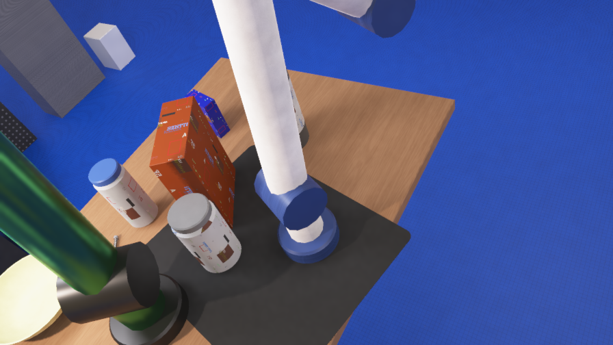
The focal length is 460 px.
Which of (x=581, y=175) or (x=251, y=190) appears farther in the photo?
(x=581, y=175)

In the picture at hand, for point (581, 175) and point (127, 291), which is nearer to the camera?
point (127, 291)

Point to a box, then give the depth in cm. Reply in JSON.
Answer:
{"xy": [211, 113], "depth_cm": 96.2}

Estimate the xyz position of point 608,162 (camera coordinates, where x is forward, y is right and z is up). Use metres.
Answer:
(1.704, 1.128, 0.037)

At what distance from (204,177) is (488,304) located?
3.730 ft

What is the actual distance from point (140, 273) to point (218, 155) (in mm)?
276

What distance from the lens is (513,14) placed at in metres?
2.37

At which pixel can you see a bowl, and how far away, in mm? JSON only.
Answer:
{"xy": [27, 300], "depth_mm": 853}

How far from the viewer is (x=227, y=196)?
0.85m

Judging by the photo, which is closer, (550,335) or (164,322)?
(164,322)

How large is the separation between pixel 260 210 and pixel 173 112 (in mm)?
237

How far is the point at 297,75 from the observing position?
1.09m

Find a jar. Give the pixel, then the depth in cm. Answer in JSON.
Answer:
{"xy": [204, 232], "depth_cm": 70.1}

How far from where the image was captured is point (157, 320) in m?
0.72

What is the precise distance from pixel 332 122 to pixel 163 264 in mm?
437

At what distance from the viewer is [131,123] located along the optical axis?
257.7 centimetres

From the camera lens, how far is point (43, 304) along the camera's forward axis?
83.9cm

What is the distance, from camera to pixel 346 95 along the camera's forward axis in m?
1.00

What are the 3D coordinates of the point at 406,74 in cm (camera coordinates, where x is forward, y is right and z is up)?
(227.6, 50.0, 48.6)

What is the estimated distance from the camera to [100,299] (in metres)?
0.62
